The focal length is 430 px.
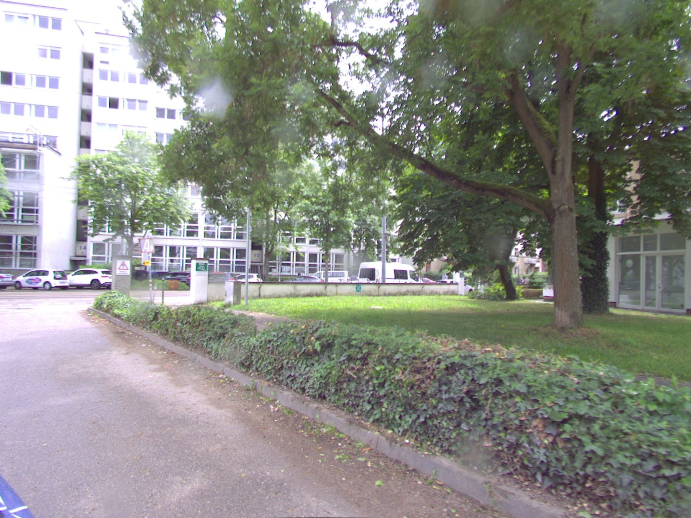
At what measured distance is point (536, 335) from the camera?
8400 mm

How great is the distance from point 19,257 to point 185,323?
125 ft

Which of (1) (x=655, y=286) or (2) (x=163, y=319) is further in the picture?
(1) (x=655, y=286)

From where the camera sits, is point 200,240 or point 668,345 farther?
point 200,240

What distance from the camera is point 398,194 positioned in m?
17.5

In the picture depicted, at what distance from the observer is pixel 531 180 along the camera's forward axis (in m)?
15.0

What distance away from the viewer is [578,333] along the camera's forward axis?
27.1 ft

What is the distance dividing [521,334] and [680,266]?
632 inches

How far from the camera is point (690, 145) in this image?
12.1 m

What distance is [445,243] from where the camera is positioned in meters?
13.3

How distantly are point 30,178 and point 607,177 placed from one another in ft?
139

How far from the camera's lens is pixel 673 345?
8.11 meters

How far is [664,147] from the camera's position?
12.8 metres

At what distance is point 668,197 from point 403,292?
14811 mm

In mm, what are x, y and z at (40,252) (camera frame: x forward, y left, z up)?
(36037, 26345, 555)

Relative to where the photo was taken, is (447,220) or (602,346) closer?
(602,346)

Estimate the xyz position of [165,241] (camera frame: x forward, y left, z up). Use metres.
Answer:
(46.70, 19.91, 1.84)

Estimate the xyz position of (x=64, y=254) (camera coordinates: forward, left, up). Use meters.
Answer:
(41.07, 27.60, 0.39)

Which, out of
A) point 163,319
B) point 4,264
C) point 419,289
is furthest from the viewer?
point 4,264

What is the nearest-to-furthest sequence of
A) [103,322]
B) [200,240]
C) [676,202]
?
[103,322] < [676,202] < [200,240]

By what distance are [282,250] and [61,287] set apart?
21.8 m

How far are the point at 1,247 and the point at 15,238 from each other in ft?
19.8

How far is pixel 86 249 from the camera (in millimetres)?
43923
